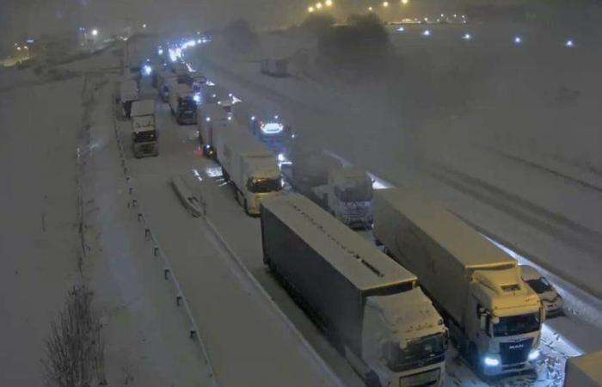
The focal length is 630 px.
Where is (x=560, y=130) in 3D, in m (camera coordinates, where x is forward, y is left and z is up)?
(39.94, -16.36, 3.99)

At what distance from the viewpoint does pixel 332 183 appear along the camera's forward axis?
2538 cm

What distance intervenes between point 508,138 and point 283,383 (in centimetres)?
2927

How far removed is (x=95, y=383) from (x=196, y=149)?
83.4 feet

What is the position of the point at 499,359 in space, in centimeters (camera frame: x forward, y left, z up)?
(1466, -459, -383)

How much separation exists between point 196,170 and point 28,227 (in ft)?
29.8

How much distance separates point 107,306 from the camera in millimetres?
18516

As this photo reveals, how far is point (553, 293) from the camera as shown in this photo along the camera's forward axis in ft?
59.6

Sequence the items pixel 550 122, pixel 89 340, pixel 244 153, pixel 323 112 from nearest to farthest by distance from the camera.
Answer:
1. pixel 89 340
2. pixel 244 153
3. pixel 550 122
4. pixel 323 112

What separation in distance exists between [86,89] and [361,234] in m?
52.7

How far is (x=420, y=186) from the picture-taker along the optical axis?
1222 inches

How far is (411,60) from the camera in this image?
209 ft

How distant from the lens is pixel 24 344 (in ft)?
57.0

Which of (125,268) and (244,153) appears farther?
(244,153)

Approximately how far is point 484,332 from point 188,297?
8.64m

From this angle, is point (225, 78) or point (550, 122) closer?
point (550, 122)

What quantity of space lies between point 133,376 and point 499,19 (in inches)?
2787

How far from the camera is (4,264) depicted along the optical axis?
23781 mm

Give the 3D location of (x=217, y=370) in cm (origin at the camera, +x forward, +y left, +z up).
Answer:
(1487, 197, -415)

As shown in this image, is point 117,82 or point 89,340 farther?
point 117,82

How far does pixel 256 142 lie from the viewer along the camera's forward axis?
95.5 ft

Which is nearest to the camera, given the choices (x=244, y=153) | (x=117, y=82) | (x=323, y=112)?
(x=244, y=153)

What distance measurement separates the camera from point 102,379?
14.2m
